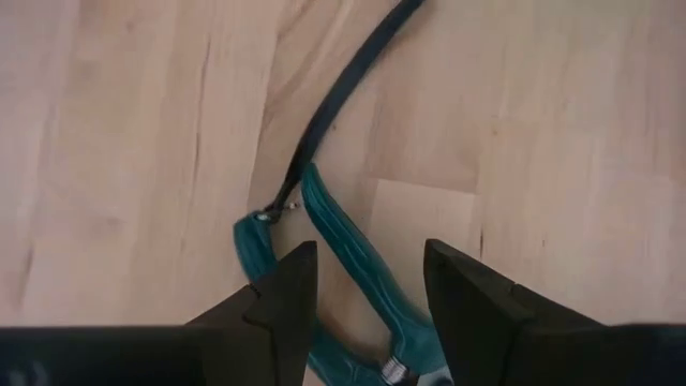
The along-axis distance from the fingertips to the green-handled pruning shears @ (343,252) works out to 0.022 m.
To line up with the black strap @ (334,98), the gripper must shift left.
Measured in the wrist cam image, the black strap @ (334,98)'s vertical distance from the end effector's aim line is 0.043 m up.
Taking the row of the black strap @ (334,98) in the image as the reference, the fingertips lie below it.
